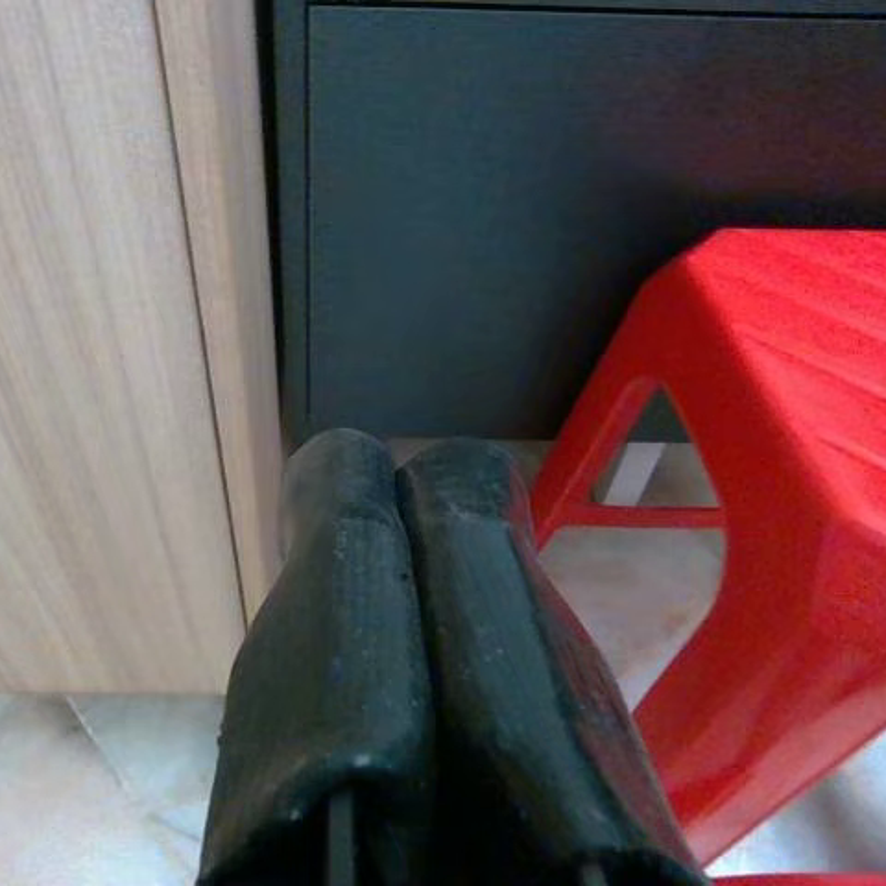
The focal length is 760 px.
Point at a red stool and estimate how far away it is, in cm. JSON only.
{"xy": [781, 336], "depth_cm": 39.9}
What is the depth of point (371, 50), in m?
0.415
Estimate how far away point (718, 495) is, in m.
0.387
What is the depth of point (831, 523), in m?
0.312
